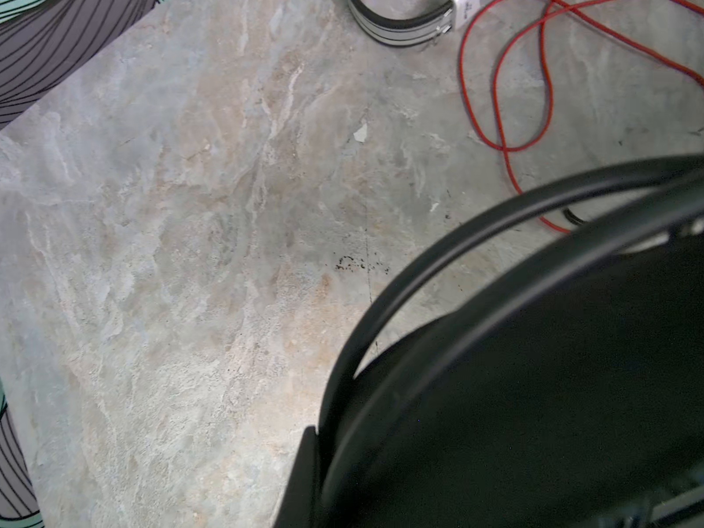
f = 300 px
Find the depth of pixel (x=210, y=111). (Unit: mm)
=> Approximately 362 mm.
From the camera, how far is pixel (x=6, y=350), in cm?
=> Approximately 35.1 cm.
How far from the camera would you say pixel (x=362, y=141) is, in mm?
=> Approximately 340 mm.
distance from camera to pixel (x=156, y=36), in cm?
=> Approximately 38.2 cm.
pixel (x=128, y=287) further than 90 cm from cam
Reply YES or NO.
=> NO.
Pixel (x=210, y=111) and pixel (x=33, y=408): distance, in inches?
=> Approximately 16.6 in.
